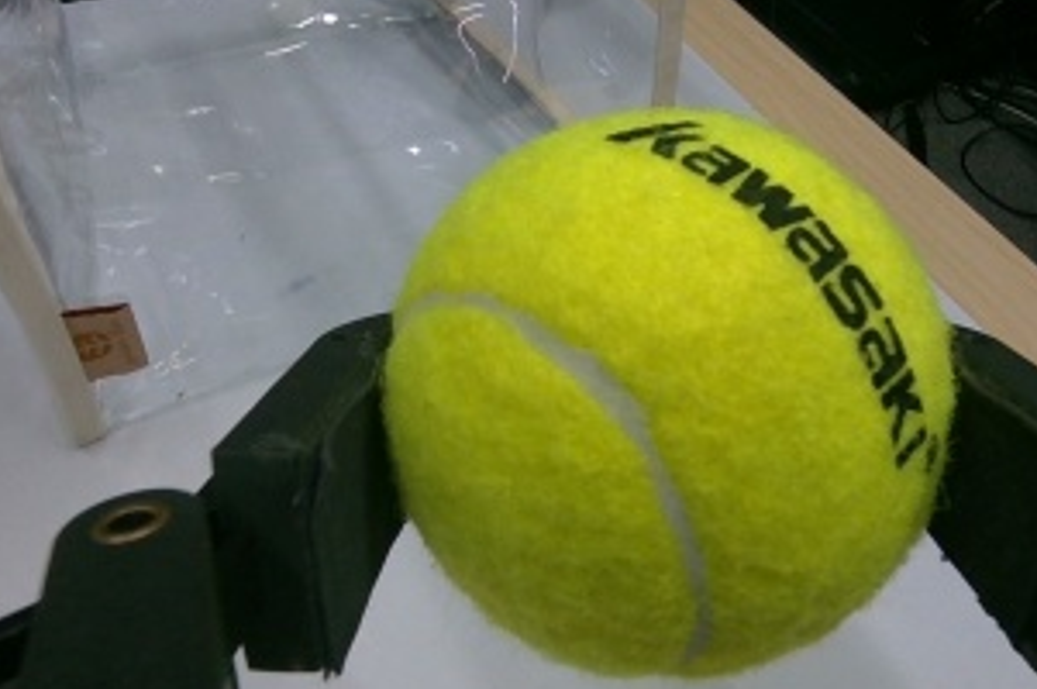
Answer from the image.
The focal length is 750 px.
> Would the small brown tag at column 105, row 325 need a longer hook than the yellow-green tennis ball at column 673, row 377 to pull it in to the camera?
yes
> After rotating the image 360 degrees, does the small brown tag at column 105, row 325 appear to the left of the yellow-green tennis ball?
yes
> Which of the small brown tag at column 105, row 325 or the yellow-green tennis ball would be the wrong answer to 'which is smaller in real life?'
the yellow-green tennis ball
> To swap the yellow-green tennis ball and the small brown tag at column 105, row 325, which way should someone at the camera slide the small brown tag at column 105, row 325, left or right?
right
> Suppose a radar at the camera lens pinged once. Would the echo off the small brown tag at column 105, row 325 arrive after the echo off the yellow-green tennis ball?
yes
